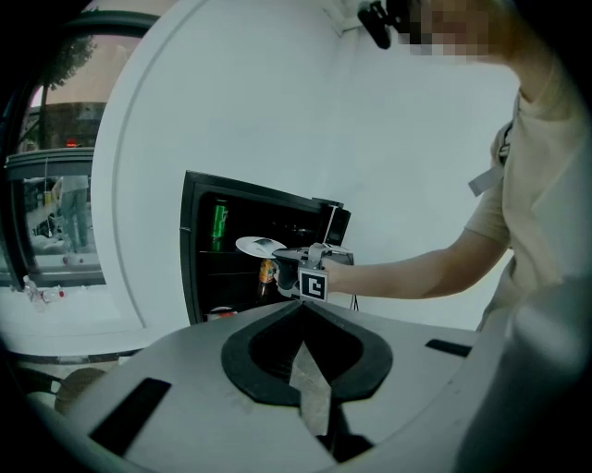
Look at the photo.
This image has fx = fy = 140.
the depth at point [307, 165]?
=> 762 mm
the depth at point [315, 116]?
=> 661 mm
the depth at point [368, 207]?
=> 652 mm
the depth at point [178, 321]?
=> 533 mm
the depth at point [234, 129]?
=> 455 mm
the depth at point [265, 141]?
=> 560 mm
